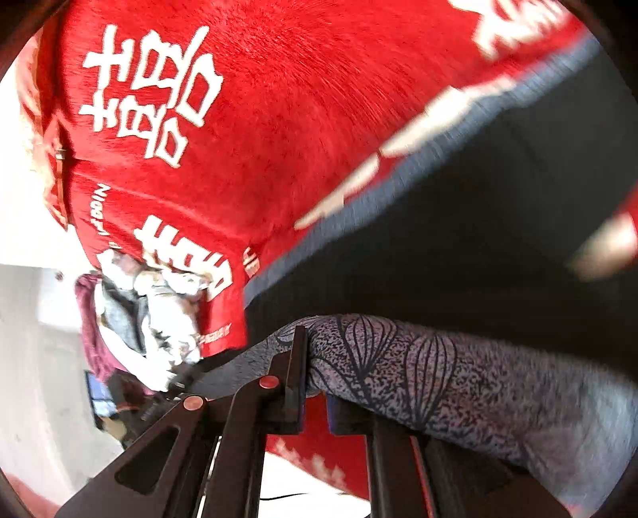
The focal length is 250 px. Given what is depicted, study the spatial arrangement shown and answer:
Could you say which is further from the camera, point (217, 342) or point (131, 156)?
point (217, 342)

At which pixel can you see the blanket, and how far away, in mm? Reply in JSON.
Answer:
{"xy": [279, 100], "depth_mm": 234}

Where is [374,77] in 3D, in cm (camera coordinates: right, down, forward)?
(5.8, -18.7, 19.8)

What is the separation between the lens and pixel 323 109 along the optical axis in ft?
0.79

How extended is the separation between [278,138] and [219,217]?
23.7cm

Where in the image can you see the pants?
(478, 247)

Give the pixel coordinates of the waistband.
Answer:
[419,371]

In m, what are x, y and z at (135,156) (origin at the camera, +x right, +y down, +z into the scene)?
(-0.342, -0.200, 0.337)

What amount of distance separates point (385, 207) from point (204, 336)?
65.9 cm

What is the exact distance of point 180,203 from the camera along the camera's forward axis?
426mm

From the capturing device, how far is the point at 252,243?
20.09 inches

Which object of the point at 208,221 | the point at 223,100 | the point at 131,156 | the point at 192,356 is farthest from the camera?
the point at 192,356

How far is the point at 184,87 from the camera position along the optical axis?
9.21 inches

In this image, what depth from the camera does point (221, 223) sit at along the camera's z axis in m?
0.47

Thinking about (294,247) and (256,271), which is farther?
(256,271)

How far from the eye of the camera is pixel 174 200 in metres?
0.42

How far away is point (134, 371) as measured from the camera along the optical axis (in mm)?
578

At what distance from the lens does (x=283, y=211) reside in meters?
0.41

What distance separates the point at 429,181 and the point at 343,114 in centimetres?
12.3

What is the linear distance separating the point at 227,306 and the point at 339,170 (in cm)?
45.0
